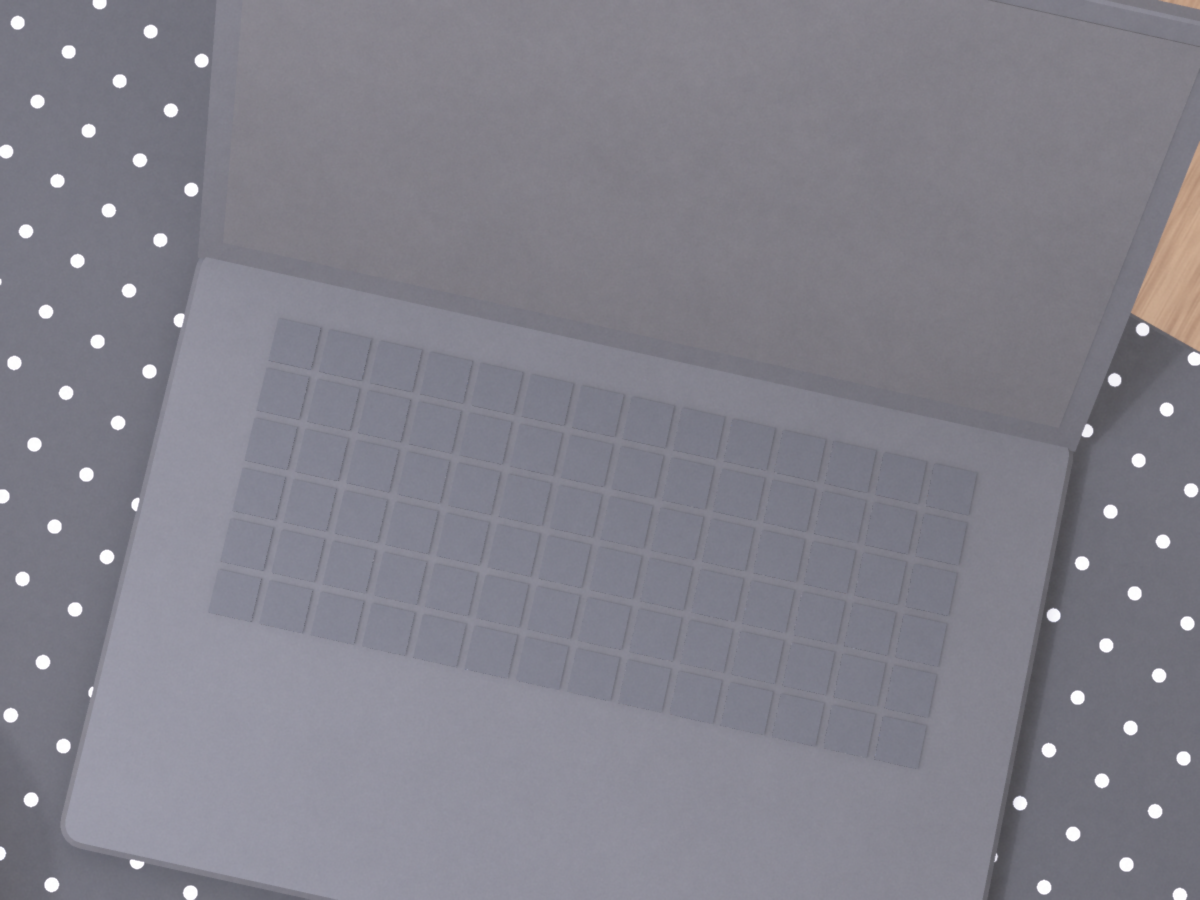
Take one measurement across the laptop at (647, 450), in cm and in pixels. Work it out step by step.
Actual size ≈ 33.9 cm
Edges: (151, 450), (1075, 450)
Size in the image = 1075 - 151 = 924 px
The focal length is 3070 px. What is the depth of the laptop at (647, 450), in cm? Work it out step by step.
Distance from the camera = focal length × actual size / size in the image = 3070 × 33.9 / 924 = 112.6 cm
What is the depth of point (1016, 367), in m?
1.106
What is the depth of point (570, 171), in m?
1.071
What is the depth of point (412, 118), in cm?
106.5
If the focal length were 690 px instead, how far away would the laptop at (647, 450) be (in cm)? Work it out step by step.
Distance from the camera = focal length × actual size / size in the image = 690 × 33.9 / 924 = 25.3 cm
